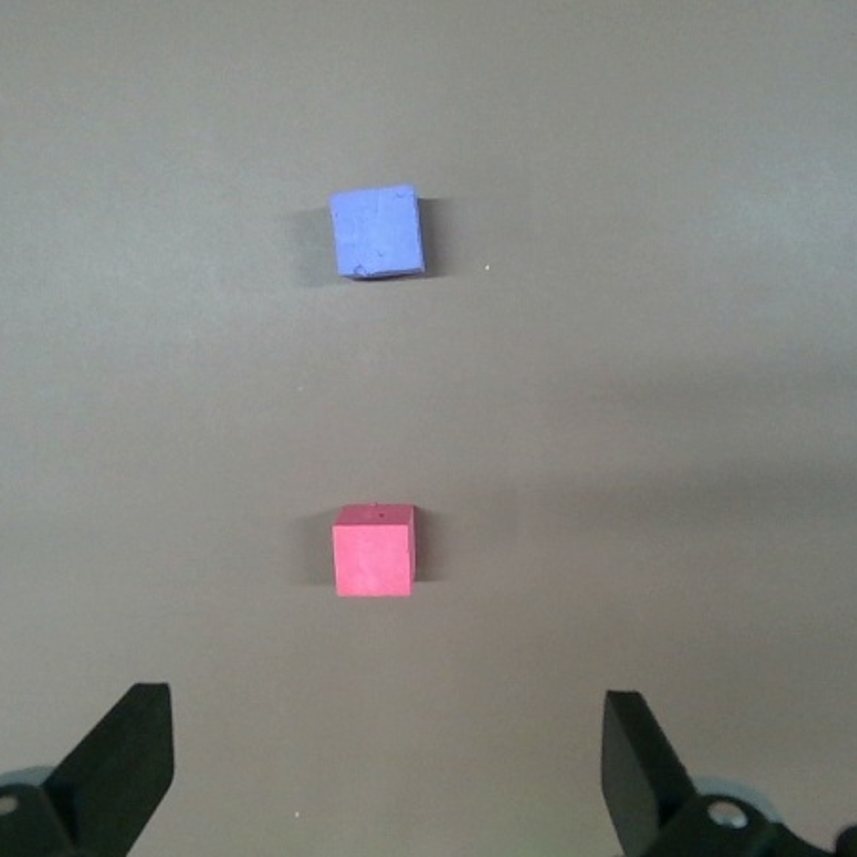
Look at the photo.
> In camera-relative terms, what left/right, up/down and forward/back movement carries the purple cube at (376, 233) to the position of the red cube at (374, 550)?
a. left 1 cm, up 24 cm and forward 5 cm b. left 1 cm, down 24 cm and forward 5 cm
b.
> Is the width of the red cube at (374, 550) shorter than 10 cm?
a. No b. Yes
b.
